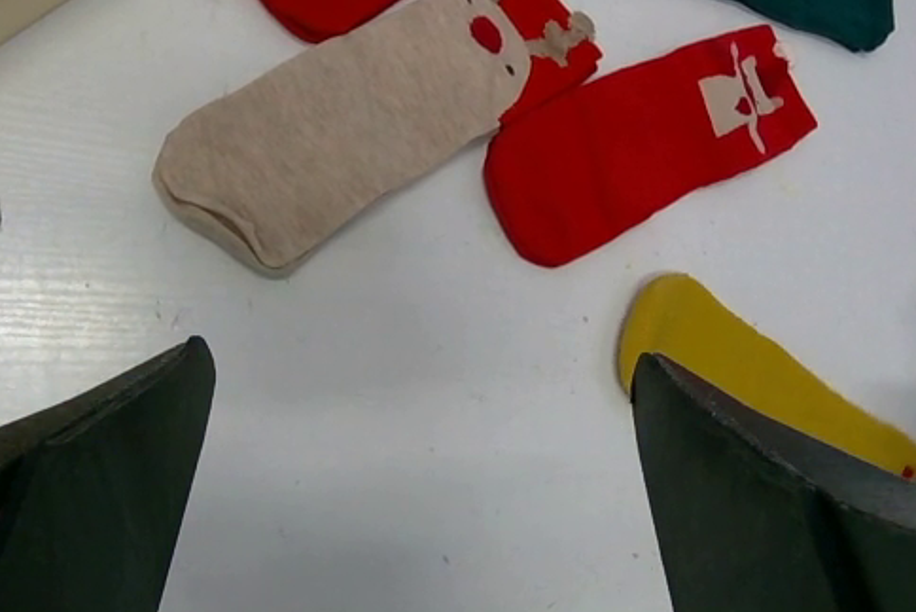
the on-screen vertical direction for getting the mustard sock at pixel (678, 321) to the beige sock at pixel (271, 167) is up
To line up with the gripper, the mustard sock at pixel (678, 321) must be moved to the left in this image.
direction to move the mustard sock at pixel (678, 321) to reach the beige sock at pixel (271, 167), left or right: left
